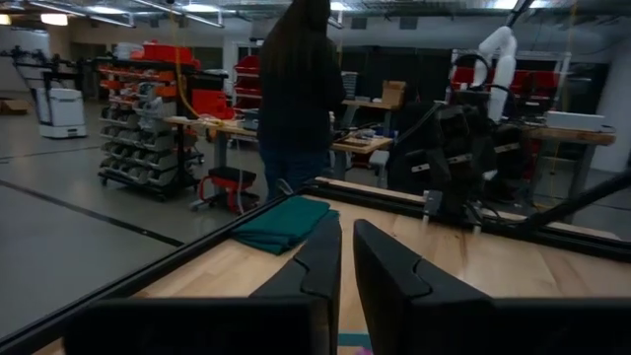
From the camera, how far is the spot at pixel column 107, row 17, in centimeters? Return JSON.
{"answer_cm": 551.4}

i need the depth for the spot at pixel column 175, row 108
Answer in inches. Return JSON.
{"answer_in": 122.6}

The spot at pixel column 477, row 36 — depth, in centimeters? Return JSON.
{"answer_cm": 496.4}

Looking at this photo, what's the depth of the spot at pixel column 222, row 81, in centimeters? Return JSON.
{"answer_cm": 339.6}

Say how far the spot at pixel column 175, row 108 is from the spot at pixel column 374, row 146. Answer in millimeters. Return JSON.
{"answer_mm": 1986}

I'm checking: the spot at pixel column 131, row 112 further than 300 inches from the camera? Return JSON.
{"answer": false}

